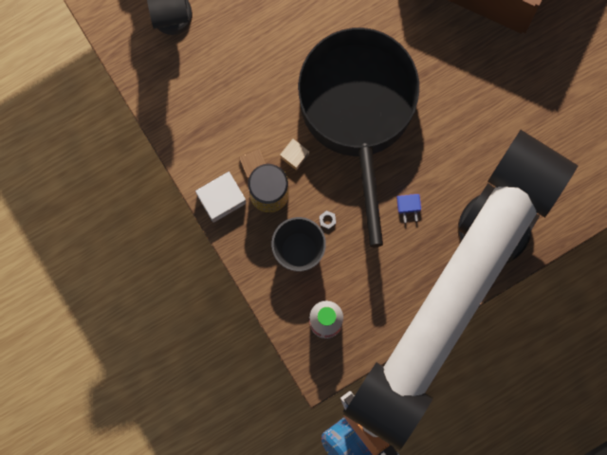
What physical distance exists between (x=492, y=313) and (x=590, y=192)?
63.1 cm

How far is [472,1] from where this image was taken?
359.4cm

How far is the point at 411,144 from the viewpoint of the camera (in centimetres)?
363.3

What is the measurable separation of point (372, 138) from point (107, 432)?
3.009 ft

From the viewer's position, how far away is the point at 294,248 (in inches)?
142.06

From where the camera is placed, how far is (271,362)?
419.0cm

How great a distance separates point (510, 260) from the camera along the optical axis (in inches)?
137.71

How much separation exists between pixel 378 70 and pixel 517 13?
26.2cm

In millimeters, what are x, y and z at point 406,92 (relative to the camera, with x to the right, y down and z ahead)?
(174, -228, 3640)

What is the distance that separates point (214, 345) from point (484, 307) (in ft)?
1.740

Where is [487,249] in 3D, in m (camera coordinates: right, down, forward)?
(0.270, 0.033, 3.149)

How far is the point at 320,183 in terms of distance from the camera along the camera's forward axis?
142.74 inches

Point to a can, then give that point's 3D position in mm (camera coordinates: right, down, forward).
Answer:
(268, 188), at (-56, -64, 3502)

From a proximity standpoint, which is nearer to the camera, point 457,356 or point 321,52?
point 321,52

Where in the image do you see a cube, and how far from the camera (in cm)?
(294, 154), 359.7 cm

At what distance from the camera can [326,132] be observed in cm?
363.2

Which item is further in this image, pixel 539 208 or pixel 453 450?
pixel 453 450

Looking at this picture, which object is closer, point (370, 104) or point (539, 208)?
point (539, 208)

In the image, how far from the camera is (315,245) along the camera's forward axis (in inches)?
142.04
